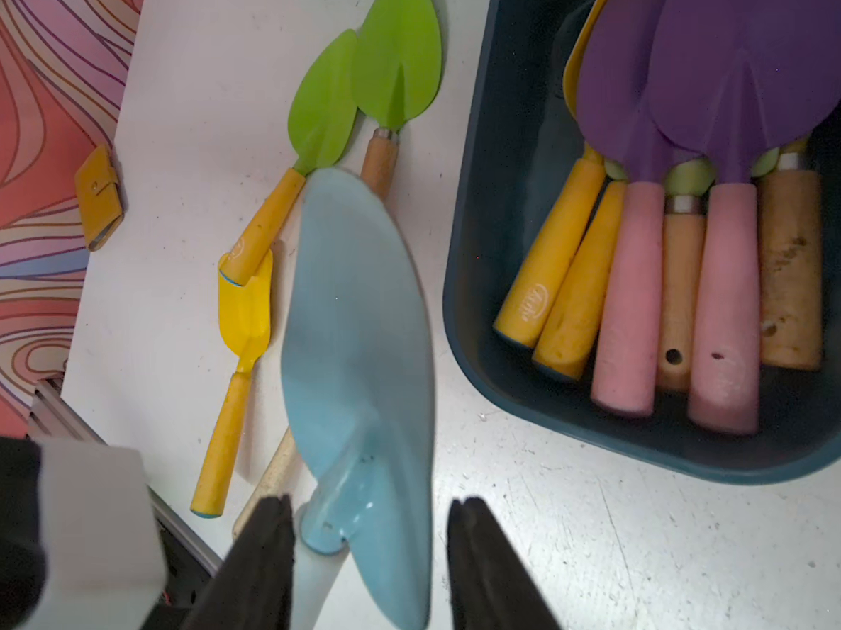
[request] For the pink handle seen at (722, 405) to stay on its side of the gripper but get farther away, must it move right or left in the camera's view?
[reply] Right.
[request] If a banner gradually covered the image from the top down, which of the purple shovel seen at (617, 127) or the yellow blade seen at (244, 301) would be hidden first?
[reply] The purple shovel.
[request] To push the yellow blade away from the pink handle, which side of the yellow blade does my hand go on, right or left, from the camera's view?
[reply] Right.
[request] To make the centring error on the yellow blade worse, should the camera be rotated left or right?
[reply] Right.
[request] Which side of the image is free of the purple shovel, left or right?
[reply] Left.
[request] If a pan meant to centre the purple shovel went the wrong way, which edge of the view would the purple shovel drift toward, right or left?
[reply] Right.
